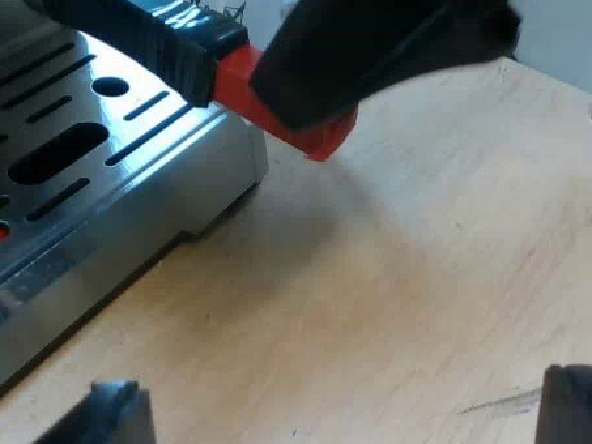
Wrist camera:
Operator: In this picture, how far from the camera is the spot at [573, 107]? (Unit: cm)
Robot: 59.5cm.
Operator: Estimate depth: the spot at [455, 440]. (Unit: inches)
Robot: 14.2in.
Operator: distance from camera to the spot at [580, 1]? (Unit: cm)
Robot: 125.5cm.
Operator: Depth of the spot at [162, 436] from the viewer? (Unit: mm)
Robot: 339mm.
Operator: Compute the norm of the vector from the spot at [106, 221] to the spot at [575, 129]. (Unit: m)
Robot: 0.367m.
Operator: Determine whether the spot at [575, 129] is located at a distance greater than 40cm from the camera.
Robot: Yes.
